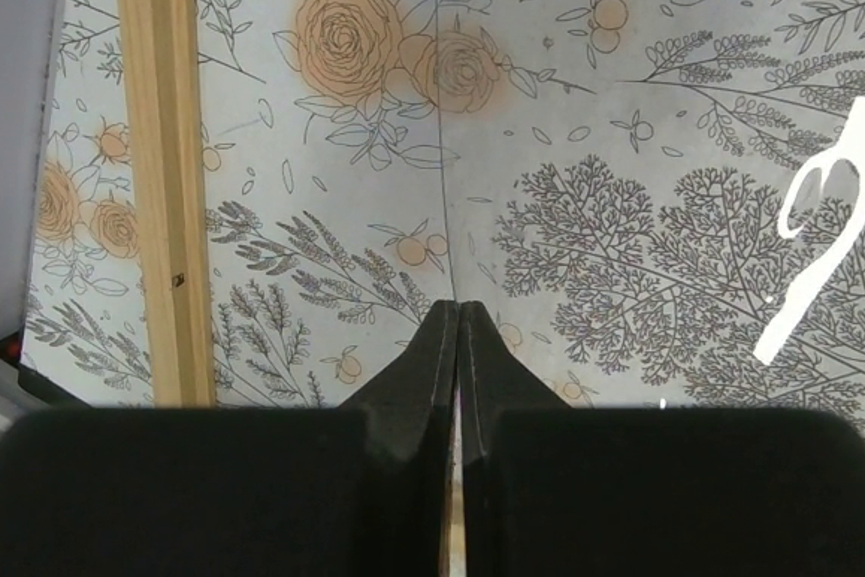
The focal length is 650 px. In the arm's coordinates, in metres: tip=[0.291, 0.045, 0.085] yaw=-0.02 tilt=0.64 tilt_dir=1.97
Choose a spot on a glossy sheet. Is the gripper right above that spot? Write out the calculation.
Glossy sheet: at (732, 41)
Going straight down, the gripper lands at: (529, 219)
Error right in the image ≈ 0.058 m
Error up in the image ≈ 0.059 m
Image right, in the arm's axes = (cos(yaw), sin(yaw)) = (cos(-0.02), sin(-0.02)) = (1.000, -0.020)
Image up, in the arm's axes = (-sin(yaw), cos(yaw)) = (0.020, 1.000)
Move = error right × image right + error up × image up = 0.058 × (1.000, -0.020) + 0.059 × (0.020, 1.000) = (0.059, 0.058) m
Goal = tip + move = (0.291, 0.045) + (0.059, 0.058) = (0.350, 0.103) m
Distance to move = √(0.059² + 0.058²) = 0.083 m
Lined up (within 0.02 m)? 0.083 ≥ 0.02, so no
